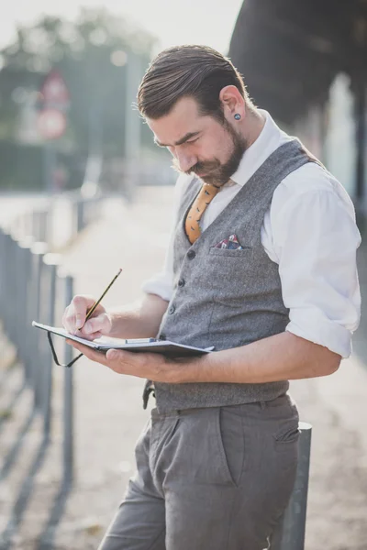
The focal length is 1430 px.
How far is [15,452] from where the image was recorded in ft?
27.3

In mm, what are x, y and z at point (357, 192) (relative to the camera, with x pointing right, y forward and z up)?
(3983, 32834, 1902)

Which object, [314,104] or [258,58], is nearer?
[258,58]

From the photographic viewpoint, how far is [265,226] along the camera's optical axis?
3508mm

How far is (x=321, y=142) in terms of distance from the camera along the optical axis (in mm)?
40874

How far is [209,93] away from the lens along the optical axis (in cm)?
355

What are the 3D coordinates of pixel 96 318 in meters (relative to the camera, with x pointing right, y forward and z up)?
(-0.24, 4.01, -0.12)

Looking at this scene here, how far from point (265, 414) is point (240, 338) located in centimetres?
22

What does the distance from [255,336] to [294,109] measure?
45.3 metres

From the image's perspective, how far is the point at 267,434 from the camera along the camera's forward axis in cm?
365

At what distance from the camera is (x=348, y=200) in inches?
137

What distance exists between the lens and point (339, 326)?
3362 mm

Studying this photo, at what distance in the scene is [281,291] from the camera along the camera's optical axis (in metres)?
3.59

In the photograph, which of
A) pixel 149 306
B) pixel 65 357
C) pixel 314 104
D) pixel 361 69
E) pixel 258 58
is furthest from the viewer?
pixel 314 104

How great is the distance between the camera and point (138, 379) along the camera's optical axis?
11373 millimetres

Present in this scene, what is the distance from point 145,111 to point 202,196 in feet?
1.14

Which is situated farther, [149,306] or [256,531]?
[149,306]

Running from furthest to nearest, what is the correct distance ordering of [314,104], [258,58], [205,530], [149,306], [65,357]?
[314,104], [258,58], [65,357], [149,306], [205,530]

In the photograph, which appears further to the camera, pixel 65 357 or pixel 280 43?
pixel 280 43

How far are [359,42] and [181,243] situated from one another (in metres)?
21.2

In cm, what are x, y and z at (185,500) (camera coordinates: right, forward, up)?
(1, 363, -57)

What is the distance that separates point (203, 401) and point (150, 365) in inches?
7.5

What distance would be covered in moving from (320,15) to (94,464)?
1571cm
